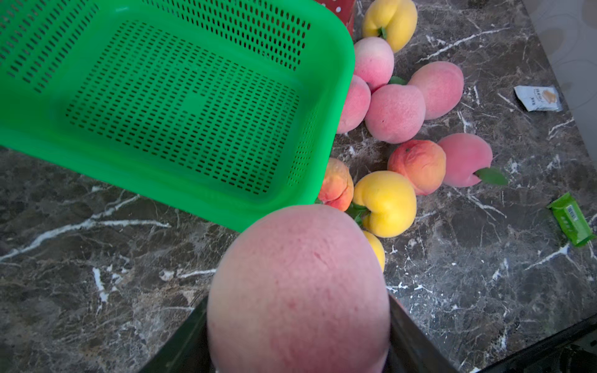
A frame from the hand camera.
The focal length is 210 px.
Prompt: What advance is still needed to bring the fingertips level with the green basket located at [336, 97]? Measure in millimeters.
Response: Estimated 190 millimeters.

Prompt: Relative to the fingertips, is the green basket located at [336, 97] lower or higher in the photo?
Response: In the photo, the green basket located at [336, 97] appears higher than the fingertips.

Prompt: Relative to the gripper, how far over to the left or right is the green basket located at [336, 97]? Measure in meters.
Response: I'd say 0.045 meters to the right.

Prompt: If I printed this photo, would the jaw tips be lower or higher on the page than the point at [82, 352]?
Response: The jaw tips are higher in the photo.

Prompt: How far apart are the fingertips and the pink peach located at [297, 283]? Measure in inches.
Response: 1.4 inches.

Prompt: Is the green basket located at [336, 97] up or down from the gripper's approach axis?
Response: Shift up.

